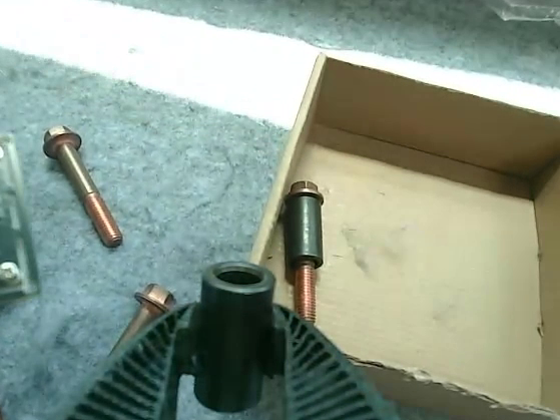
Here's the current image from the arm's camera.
**Set the gripper width for the upright dark sleeve: how wide is it, in centimetres?**
2.1 cm.

**So how long's the upright dark sleeve, in centimetres?**
3.9 cm.

